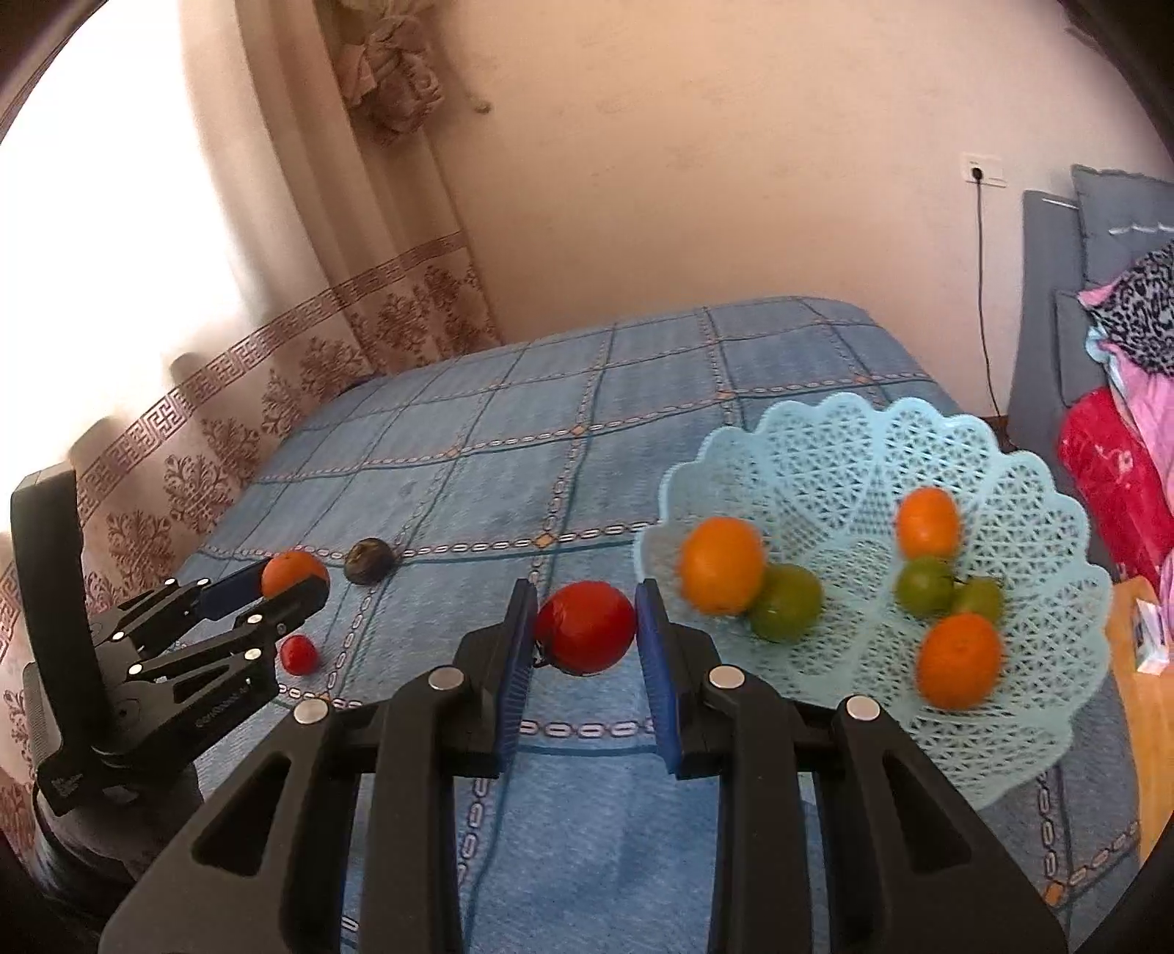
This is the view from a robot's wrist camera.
Sorting detections by x descending, would the pale blue lattice basket seen at (x=821, y=478) come before or after an object sitting exactly at the image centre?

before

If I push the pale blue lattice basket seen at (x=821, y=478) from its right side, will it move away from the centre or toward the centre of the photo?

toward the centre

